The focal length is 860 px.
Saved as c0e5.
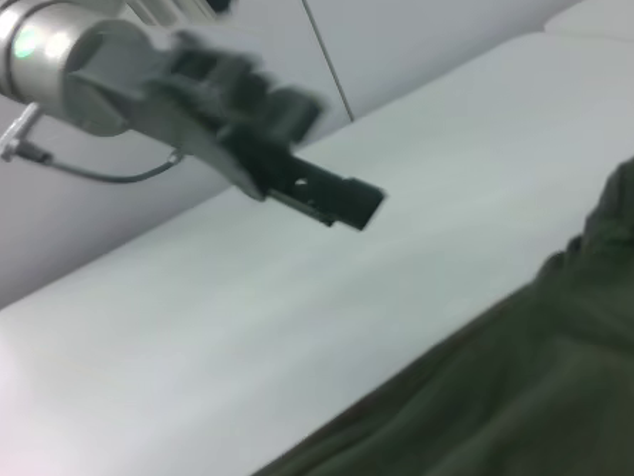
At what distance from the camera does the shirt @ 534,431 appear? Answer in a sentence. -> The camera is separated from the shirt @ 534,431 by 34.6 centimetres.
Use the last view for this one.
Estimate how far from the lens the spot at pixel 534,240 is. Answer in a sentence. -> In camera coordinates, the spot at pixel 534,240 has a depth of 50.6 centimetres.
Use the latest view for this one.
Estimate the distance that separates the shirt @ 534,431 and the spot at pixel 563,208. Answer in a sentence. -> The shirt @ 534,431 and the spot at pixel 563,208 are 21.1 centimetres apart.
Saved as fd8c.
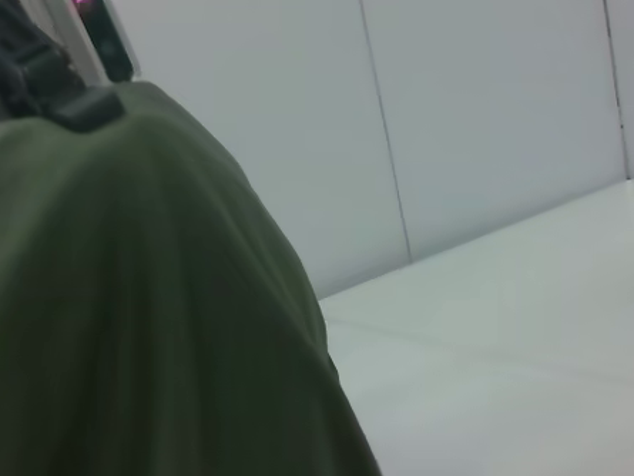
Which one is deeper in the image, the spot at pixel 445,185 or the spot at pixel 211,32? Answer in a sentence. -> Comparing the spot at pixel 211,32 with the spot at pixel 445,185, the object at greater depth is the spot at pixel 445,185.
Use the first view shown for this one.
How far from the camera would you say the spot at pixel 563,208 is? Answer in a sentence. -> Seen from the camera, the spot at pixel 563,208 lies at a depth of 52.4 centimetres.
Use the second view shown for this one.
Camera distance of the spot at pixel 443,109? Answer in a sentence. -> The distance between the lens and the spot at pixel 443,109 is 108.3 centimetres.
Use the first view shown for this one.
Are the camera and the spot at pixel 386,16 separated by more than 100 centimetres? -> nope
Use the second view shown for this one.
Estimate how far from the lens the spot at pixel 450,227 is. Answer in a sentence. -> In camera coordinates, the spot at pixel 450,227 has a depth of 110.5 centimetres.
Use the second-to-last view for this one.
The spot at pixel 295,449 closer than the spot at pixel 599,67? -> yep
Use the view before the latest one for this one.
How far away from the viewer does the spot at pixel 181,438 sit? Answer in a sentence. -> The distance between the lens and the spot at pixel 181,438 is 48.0 centimetres.
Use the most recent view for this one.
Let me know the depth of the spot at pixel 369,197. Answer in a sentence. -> The spot at pixel 369,197 sits 104.0 centimetres from the camera.
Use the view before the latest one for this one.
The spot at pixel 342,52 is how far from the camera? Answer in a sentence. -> By my estimate, the spot at pixel 342,52 is 84.3 centimetres from the camera.
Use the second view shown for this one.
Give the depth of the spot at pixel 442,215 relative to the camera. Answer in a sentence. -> Looking through the camera, the spot at pixel 442,215 is about 109.6 centimetres away.
